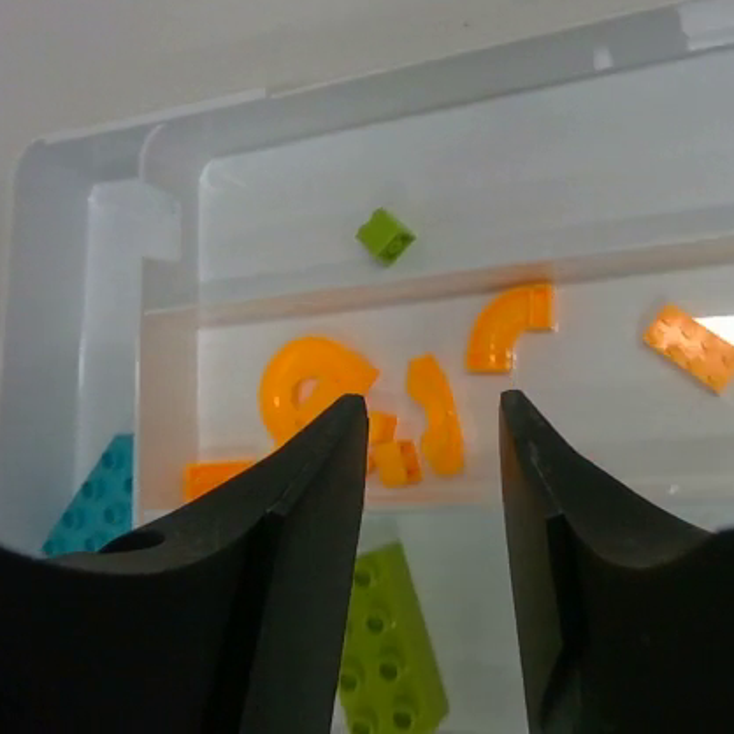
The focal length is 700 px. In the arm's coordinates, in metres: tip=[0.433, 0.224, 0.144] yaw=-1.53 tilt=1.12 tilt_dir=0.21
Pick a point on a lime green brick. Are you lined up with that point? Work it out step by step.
Lime green brick: pixel (385, 234)
Going straight down, the gripper lands at: (545, 432)
Error right in the picture ≈ -0.056 m
Error up in the picture ≈ 0.076 m
Picture right, in the arm's axes = (cos(yaw), sin(yaw)) = (cos(-1.53), sin(-1.53)) = (0.041, -0.999)
Picture up, in the arm's axes = (-sin(yaw), cos(yaw)) = (0.999, 0.041)
Move = error right × picture right + error up × picture up = -0.056 × (0.041, -0.999) + 0.076 × (0.999, 0.041) = (0.074, 0.059) m
Target = tip + move = (0.433, 0.224) + (0.074, 0.059) = (0.507, 0.283) m
Distance to move = √(0.074² + 0.059²) = 0.095 m
Lined up (within 0.02 m)? 0.095 ≥ 0.02, so no
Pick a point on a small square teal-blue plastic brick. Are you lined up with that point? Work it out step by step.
Small square teal-blue plastic brick: pixel (99, 513)
Going straight down, the gripper lands at: (545, 432)
Error right in the picture ≈ -0.187 m
Error up in the picture ≈ -0.030 m
Picture right, in the arm's axes = (cos(yaw), sin(yaw)) = (cos(-1.53), sin(-1.53)) = (0.041, -0.999)
Picture up, in the arm's axes = (-sin(yaw), cos(yaw)) = (0.999, 0.041)
Move = error right × picture right + error up × picture up = -0.187 × (0.041, -0.999) + (-0.030) × (0.999, 0.041) = (-0.038, 0.186) m
Target = tip + move = (0.433, 0.224) + (-0.038, 0.186) = (0.395, 0.410) m
Distance to move = √((-0.038)² + 0.186²) = 0.190 m
Lined up (within 0.02 m)? 0.190 ≥ 0.02, so no
